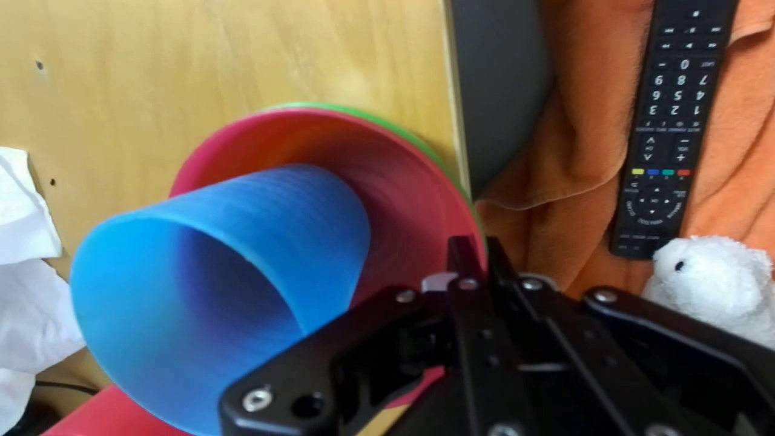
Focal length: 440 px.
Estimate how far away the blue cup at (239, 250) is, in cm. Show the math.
Actual span ≈ 11.1 cm
Edges: (110, 377), (323, 169)
Apparent span = √((323 - 110)² + (377 - 169)²) = 298 px
Distance from the camera = focal length × actual span / apparent span = 440 × 11.1 / 298 = 16.4 cm
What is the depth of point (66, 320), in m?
0.28
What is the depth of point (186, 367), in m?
0.17
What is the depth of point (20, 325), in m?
0.27
